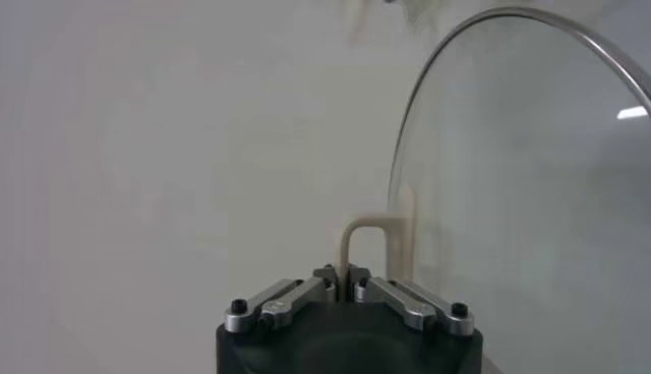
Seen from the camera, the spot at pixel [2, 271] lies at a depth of 62.5 centimetres.
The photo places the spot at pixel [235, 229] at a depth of 60.5 centimetres.
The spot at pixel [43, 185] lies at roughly 60.8 centimetres from the camera.
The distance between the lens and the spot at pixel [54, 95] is 59.1 centimetres.
